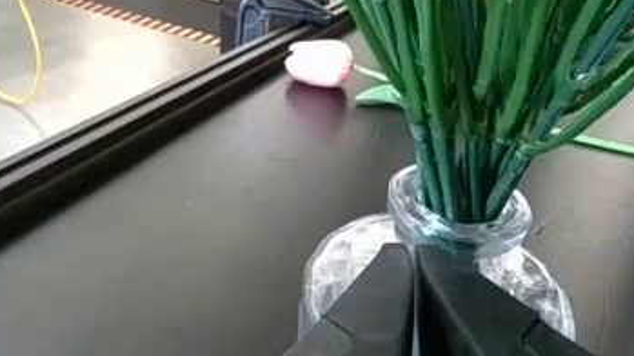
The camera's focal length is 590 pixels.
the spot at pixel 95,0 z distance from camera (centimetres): 314.4
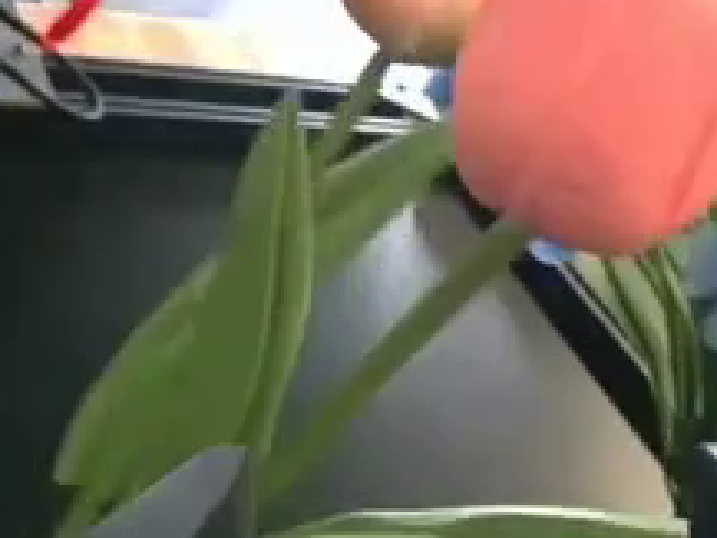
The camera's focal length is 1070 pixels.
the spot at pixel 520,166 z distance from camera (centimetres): 12.6
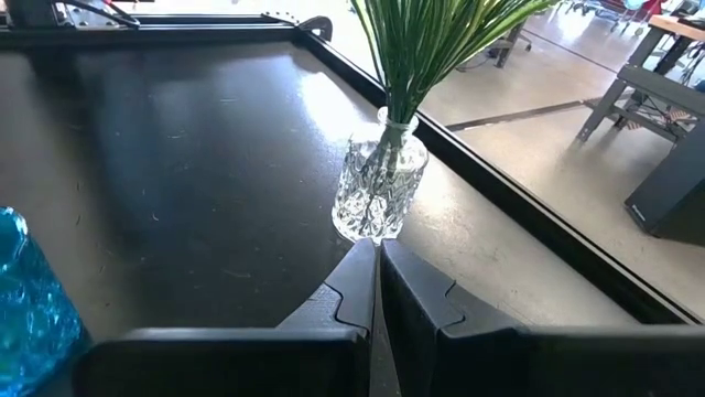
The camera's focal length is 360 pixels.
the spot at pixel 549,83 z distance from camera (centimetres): 323.9
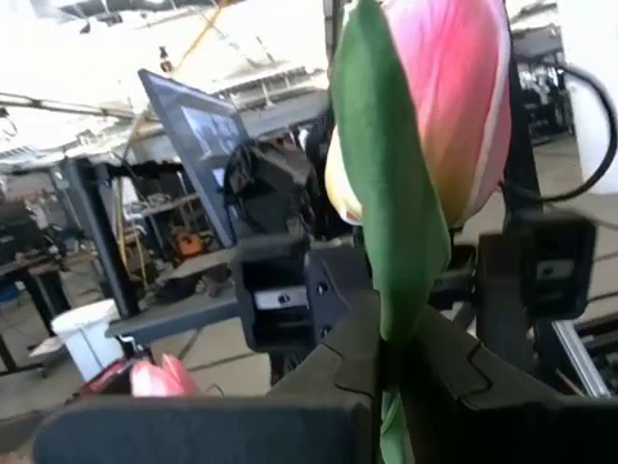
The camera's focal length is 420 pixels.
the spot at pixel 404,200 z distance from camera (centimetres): 7.1
